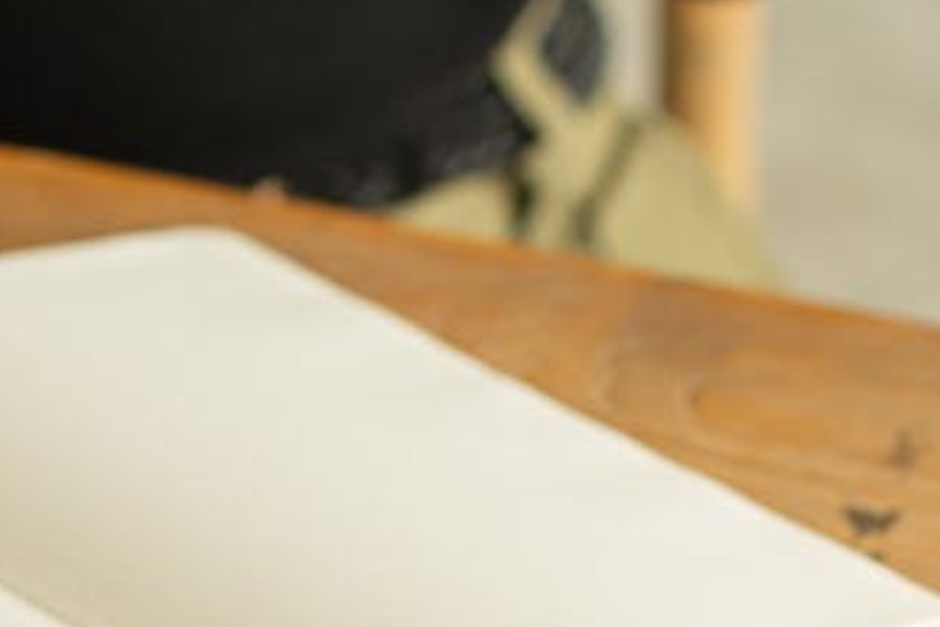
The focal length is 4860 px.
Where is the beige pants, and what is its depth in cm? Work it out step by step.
Position in the image: (596, 183)
Endpoints: (494, 78), (779, 272)
Span in pixels = √((779 − 494)² + (272 − 78)²) = 345 px
Real span ≈ 8.4 cm
Depth = focal length × real span / span in pixels = 4860 × 8.4 / 345 = 118.3 cm
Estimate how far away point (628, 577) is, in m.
0.829
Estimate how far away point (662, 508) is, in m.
0.853
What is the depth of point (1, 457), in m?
0.872
